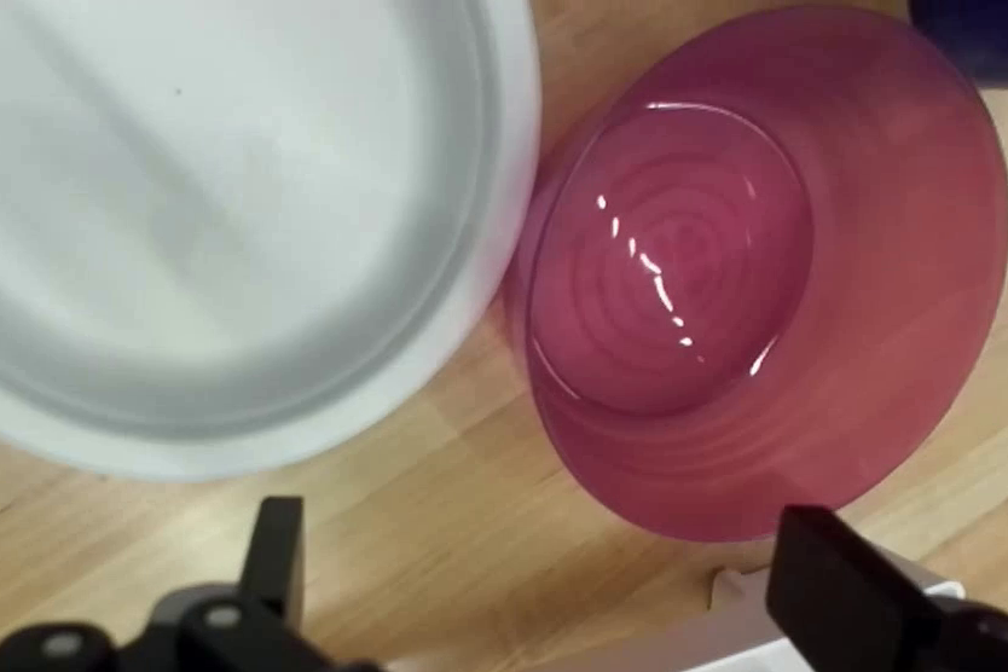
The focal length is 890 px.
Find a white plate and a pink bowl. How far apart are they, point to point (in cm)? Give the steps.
White plate: pixel (161, 207), depth ≈ 20.2 cm
Pink bowl: pixel (762, 261), depth ≈ 24.7 cm
Offset across the image ≈ 15.7 cm
Depth offset = 24.7 - 20.2 = 4.5 cm
Distance = √(offset across the image² + depth offset²) = √(15.7² + 4.5²) = 16.3 cm
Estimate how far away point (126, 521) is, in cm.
23.0
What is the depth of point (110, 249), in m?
0.202
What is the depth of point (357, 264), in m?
0.215
